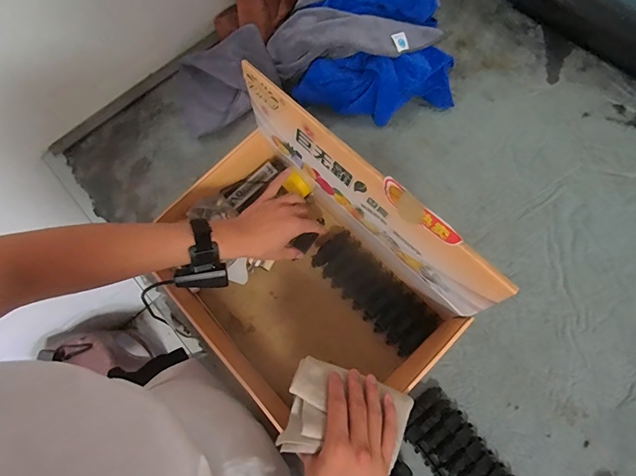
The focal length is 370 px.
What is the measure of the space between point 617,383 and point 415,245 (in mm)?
402

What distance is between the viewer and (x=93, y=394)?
32.5 cm

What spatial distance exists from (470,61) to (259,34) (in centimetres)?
43.6

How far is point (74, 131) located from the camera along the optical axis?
2.542 feet

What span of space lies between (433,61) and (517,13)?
29.3 cm

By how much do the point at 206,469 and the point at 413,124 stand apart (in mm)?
641

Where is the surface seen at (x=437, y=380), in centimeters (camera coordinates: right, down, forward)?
(18.3, 21.7, 57.0)

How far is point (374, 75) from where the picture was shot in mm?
682

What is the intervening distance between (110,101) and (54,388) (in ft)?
2.275

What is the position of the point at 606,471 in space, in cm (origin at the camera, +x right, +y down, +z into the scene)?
(39.9, 32.3, 51.9)

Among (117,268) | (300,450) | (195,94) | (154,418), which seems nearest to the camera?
(154,418)

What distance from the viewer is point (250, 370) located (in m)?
0.598

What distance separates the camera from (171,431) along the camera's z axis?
0.359m

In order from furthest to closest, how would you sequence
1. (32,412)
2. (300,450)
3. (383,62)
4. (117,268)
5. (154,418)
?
(383,62), (117,268), (300,450), (154,418), (32,412)

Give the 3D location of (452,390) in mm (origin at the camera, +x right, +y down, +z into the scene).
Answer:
(203, 231, 565)

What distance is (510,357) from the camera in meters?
0.574

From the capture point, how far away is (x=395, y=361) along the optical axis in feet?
1.874

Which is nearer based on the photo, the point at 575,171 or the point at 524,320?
the point at 524,320

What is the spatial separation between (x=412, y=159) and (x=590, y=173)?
317 millimetres

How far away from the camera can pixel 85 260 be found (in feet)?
1.351

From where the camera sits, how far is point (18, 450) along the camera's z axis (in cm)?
26.2

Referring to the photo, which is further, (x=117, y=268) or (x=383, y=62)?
(x=383, y=62)

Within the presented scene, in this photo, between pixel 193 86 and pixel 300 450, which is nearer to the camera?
pixel 300 450
